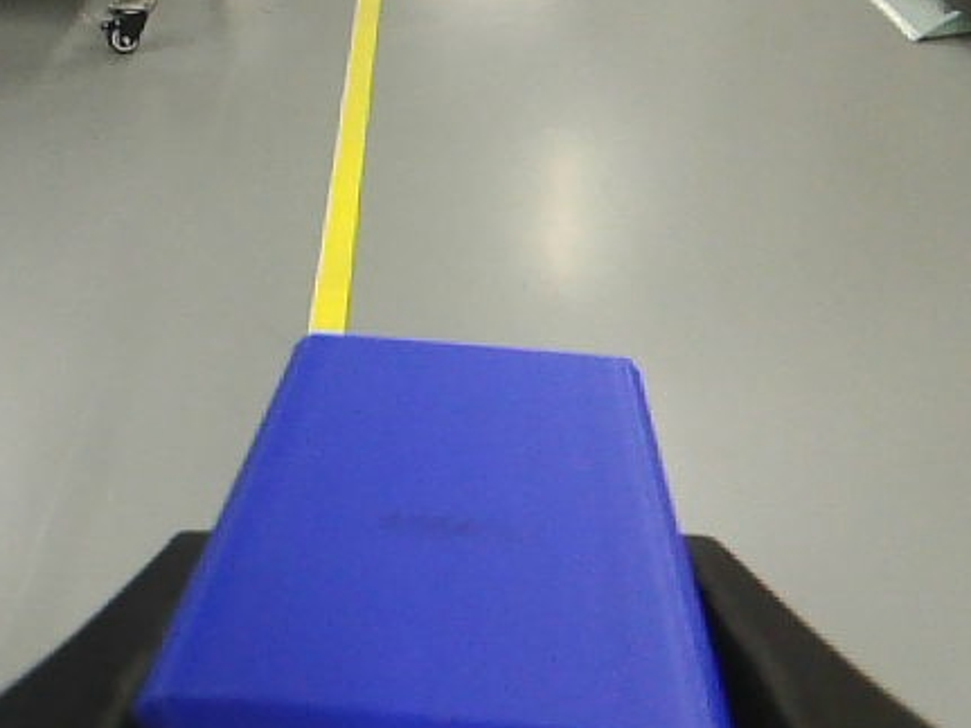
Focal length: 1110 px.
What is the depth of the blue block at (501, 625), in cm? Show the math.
Real span ≈ 4.4 cm
Edge pixels: (174, 625), (704, 625)
Span in the image = 704 - 174 = 530 px
Distance = focal length × real span / span in the image = 1110 × 4.4 / 530 = 9.2 cm
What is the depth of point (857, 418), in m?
1.60
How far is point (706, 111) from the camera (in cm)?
227.9
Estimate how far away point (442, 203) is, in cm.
198.7
